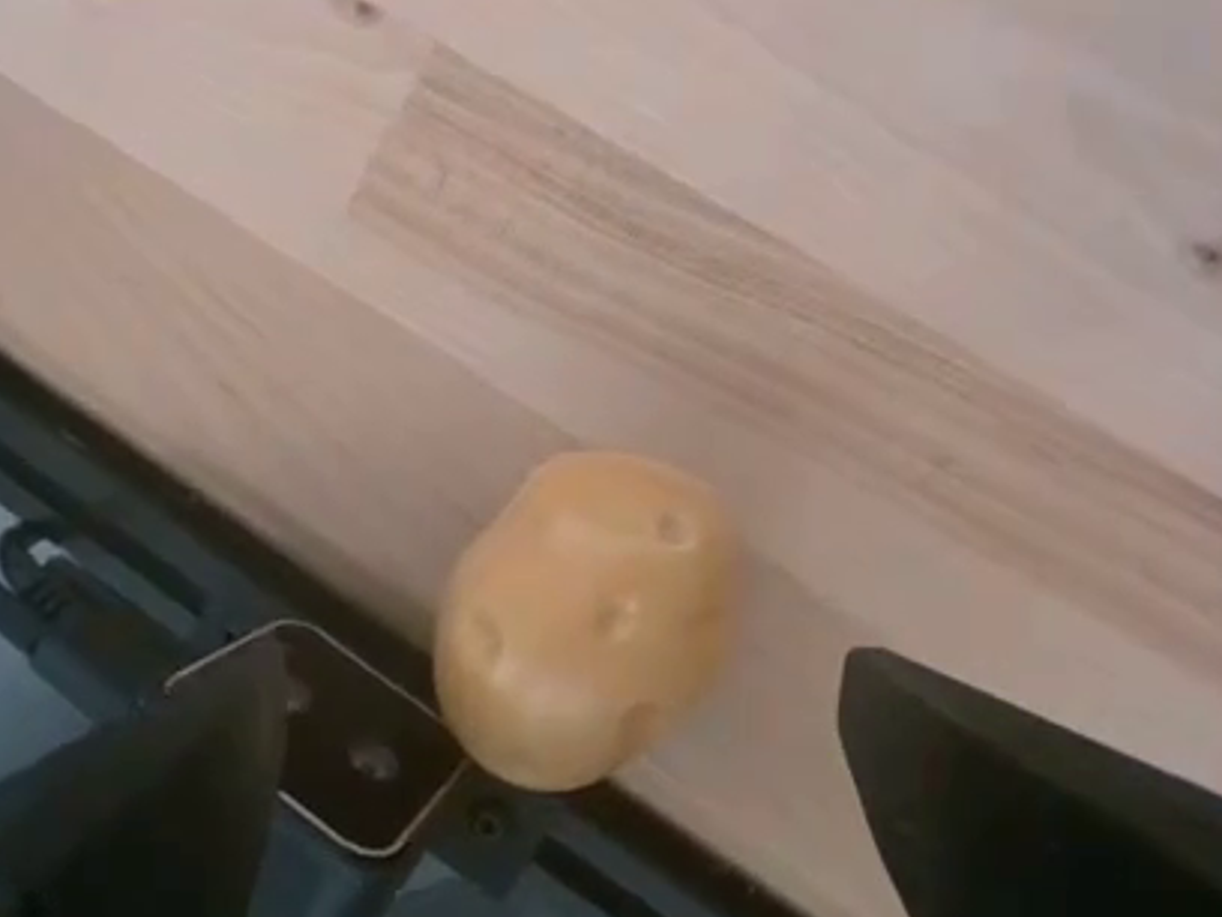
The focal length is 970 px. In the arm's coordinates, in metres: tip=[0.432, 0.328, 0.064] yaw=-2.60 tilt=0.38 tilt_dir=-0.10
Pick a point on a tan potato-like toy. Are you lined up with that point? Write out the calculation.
Tan potato-like toy: at (588, 612)
Spot straight below the gripper: (635, 607)
Error right in the image ≈ -0.007 m
Error up in the image ≈ -0.002 m
Image right, in the arm's axes = (cos(yaw), sin(yaw)) = (cos(-2.60), sin(-2.60)) = (-0.857, -0.516)
Image up, in the arm's axes = (-sin(yaw), cos(yaw)) = (0.516, -0.857)
Move = error right × image right + error up × image up = -0.007 × (-0.857, -0.516) + (-0.002) × (0.516, -0.857) = (0.005, 0.005) m
New position = tip + move = (0.432, 0.328) + (0.005, 0.005) = (0.437, 0.333) m
Distance to move = √(0.005² + 0.005²) = 0.007 m
Lined up (within 0.02 m)? 0.007 < 0.02, so yes
